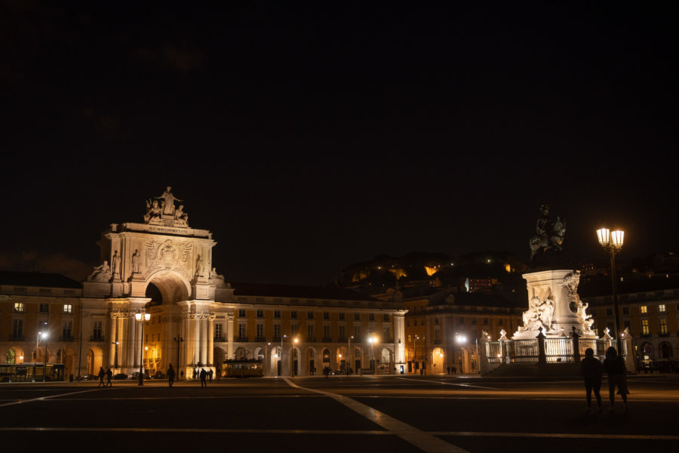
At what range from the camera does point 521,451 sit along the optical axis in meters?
12.2

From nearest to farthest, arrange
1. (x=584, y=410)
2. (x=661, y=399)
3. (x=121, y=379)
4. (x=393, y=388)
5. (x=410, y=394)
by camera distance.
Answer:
(x=584, y=410) < (x=661, y=399) < (x=410, y=394) < (x=393, y=388) < (x=121, y=379)

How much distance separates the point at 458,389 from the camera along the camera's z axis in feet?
108

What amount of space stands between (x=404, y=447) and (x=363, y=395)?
17339mm

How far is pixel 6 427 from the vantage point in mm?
17141

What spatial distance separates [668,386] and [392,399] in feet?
50.1

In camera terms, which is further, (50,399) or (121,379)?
(121,379)

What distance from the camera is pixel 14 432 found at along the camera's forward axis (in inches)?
631

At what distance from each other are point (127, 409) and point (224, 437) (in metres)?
9.59

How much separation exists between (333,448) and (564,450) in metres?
3.93

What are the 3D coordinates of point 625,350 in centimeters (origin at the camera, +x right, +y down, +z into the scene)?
(1963, 853, 5009)

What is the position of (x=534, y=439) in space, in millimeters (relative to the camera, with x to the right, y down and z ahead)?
(3619, 3955, 13523)

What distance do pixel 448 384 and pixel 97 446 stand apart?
1158 inches

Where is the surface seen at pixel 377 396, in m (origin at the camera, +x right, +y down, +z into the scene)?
(1.47, 6.56, 28.08)

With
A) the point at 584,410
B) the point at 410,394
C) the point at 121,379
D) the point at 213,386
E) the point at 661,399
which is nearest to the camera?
the point at 584,410

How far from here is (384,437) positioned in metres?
14.2

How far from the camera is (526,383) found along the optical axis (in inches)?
1495

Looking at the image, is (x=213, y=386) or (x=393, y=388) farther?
(x=213, y=386)

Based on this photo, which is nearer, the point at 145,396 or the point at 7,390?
the point at 145,396

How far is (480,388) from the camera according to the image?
33.6 meters

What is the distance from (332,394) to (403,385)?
12142 millimetres

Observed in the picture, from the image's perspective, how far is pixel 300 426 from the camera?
53.8 ft

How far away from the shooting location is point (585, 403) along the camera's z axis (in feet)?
72.5
